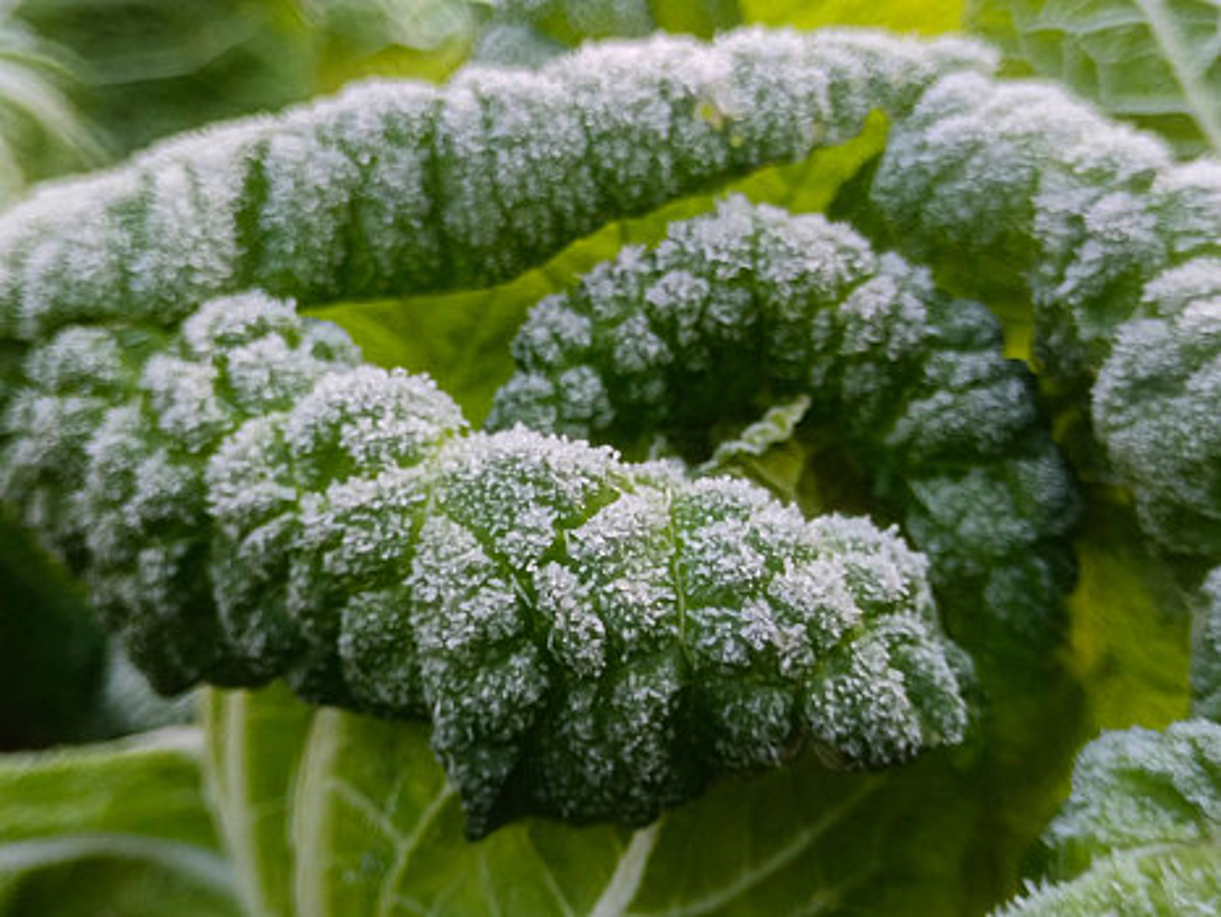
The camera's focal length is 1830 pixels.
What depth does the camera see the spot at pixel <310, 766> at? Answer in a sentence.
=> The spot at pixel <310, 766> sits about 23.8 cm away.
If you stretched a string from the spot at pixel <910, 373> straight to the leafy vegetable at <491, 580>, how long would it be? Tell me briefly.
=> About 6.9 cm.
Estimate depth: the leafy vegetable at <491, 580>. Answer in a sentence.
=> I'd say 19.9 cm.
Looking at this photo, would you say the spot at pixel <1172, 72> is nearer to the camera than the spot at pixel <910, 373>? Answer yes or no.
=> no
